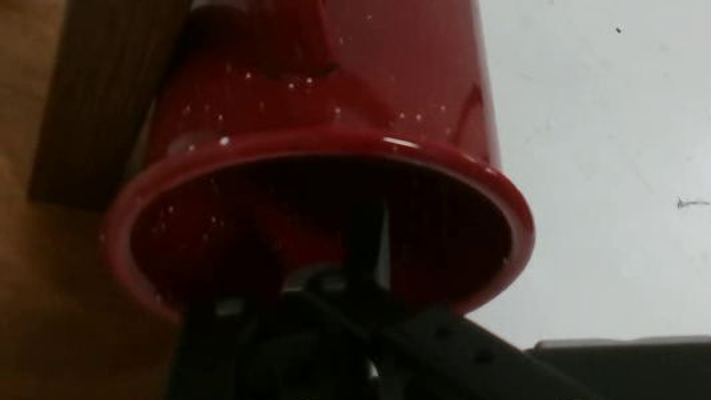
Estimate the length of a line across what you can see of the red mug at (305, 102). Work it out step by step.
Real span ≈ 7.8 cm
Endpoints: (180, 51), (513, 186)
Span in the image = sqrt((513 - 180)^2 + (186 - 51)^2) = 359 px
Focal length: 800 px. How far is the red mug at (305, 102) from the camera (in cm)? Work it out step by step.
Depth = focal length * real span / span in the image = 800 * 7.8 / 359 = 17.4 cm
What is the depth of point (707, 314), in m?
0.357
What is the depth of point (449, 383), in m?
0.105
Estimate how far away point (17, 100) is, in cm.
24.1
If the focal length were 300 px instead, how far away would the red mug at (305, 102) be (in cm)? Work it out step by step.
Depth = focal length * real span / span in the image = 300 * 7.8 / 359 = 6.5 cm
